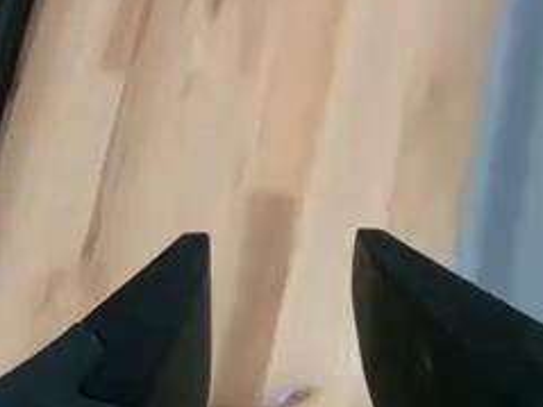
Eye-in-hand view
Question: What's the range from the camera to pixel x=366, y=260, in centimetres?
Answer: 9.9

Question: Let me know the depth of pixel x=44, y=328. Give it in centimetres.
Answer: 43.5

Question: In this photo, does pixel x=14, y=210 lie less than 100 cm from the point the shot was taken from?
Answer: Yes

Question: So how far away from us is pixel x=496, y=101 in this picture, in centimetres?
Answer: 32.8

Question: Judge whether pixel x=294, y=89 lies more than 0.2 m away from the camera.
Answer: Yes

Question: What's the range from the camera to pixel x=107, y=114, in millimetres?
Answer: 443

